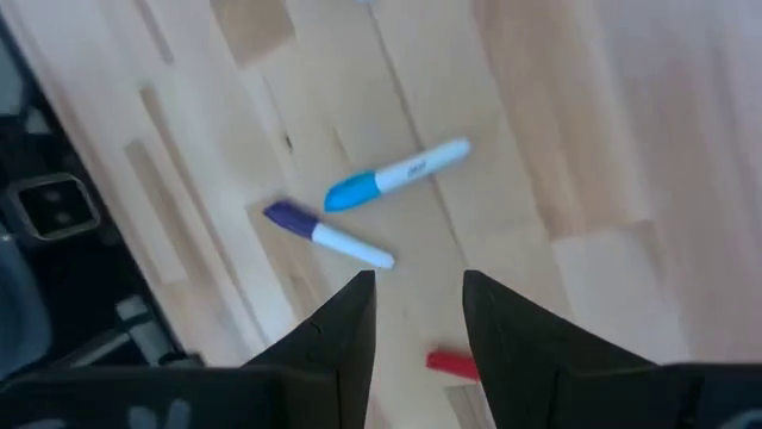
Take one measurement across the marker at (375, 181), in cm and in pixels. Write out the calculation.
Actual span ≈ 8.7 cm
Edges: (324, 204), (468, 141)
Apparent span = sqrt((468 - 324)^2 + (204 - 141)^2) = 157 px
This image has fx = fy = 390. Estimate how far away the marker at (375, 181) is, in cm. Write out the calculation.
Depth = focal length * actual span / apparent span = 390 * 8.7 / 157 = 21.6 cm
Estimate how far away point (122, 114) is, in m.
0.277
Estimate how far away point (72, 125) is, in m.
0.302
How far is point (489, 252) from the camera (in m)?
0.202
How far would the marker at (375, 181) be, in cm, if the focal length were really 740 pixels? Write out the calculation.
Depth = focal length * actual span / apparent span = 740 * 8.7 / 157 = 41.0 cm
